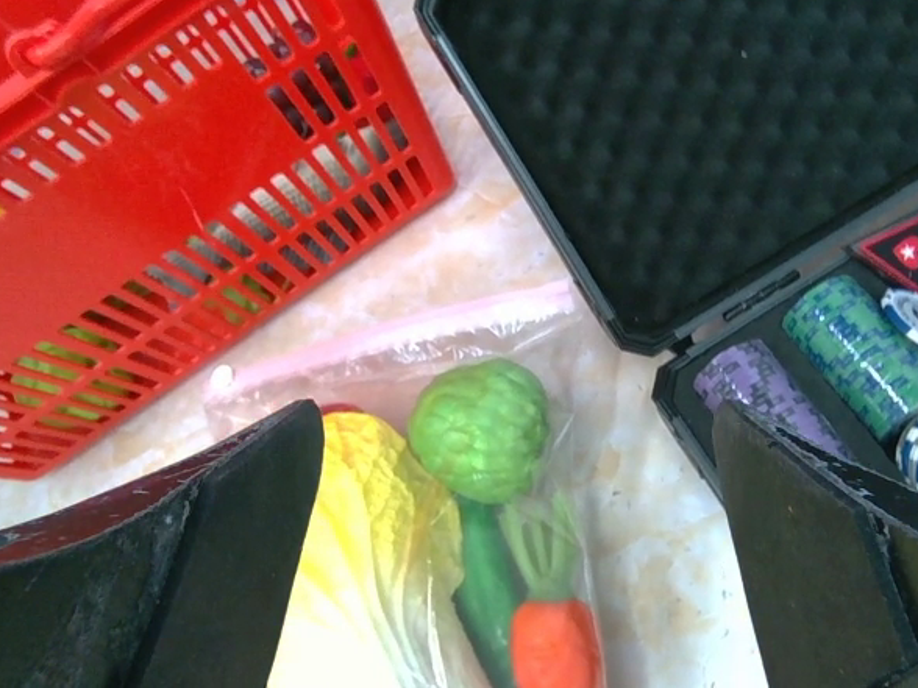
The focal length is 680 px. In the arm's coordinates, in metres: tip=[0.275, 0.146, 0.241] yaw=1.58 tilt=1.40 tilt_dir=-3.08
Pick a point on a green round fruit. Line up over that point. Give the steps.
Green round fruit: at (478, 426)
Going straight down, the gripper lands at: (665, 578)
Error right in the image ≈ -0.069 m
Error up in the image ≈ 0.057 m
Image right, in the arm's axes = (cos(yaw), sin(yaw)) = (cos(1.58), sin(1.58)) = (-0.009, 1.000)
Image up, in the arm's axes = (-sin(yaw), cos(yaw)) = (-1.000, -0.009)
Move = error right * image right + error up * image up = -0.069 * (-0.009, 1.000) + 0.057 * (-1.000, -0.009) = (-0.056, -0.070) m
New position = tip + move = (0.275, 0.146) + (-0.056, -0.070) = (0.219, 0.076) m
Length of the move = sqrt((-0.056)^2 + (-0.070)^2) = 0.090 m
Already lined up (within 0.02 m)? 0.090 >= 0.02, so no
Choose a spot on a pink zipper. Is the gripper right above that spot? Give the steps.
Pink zipper: at (547, 301)
Going straight down, the gripper lands at: (665, 578)
Error right in the image ≈ -0.054 m
Error up in the image ≈ 0.158 m
Image right, in the arm's axes = (cos(yaw), sin(yaw)) = (cos(1.58), sin(1.58)) = (-0.009, 1.000)
Image up, in the arm's axes = (-sin(yaw), cos(yaw)) = (-1.000, -0.009)
Move = error right * image right + error up * image up = -0.054 * (-0.009, 1.000) + 0.158 * (-1.000, -0.009) = (-0.158, -0.055) m
New position = tip + move = (0.275, 0.146) + (-0.158, -0.055) = (0.117, 0.091) m
Length of the move = sqrt((-0.158)^2 + (-0.055)^2) = 0.167 m
Lined up (within 0.02 m)? 0.167 >= 0.02, so no
